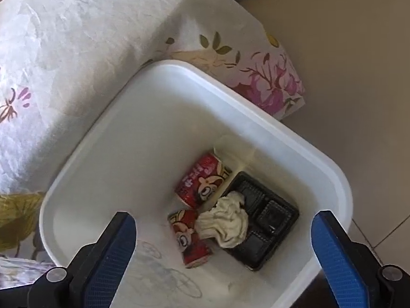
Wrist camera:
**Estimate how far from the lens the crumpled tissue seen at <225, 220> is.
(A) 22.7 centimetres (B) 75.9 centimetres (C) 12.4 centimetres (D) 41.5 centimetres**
D

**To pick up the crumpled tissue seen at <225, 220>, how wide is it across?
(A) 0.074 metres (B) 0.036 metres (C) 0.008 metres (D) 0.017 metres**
A

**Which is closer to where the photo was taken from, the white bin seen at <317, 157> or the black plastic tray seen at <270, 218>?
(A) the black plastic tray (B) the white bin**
B

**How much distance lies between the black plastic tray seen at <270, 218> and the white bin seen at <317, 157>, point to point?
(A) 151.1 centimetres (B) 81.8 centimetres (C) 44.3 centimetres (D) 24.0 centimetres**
D

